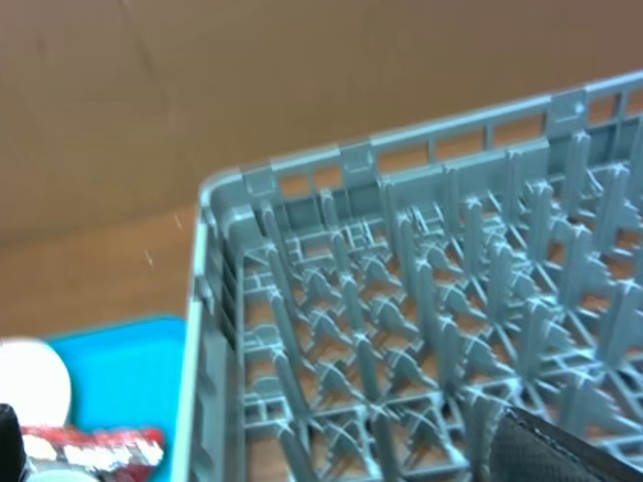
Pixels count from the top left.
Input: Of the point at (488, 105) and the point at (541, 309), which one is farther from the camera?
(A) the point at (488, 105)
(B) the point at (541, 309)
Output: A
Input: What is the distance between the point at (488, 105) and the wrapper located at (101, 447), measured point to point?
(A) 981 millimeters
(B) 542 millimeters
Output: B
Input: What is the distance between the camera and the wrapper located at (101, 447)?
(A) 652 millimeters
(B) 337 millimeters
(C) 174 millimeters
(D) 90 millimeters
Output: B
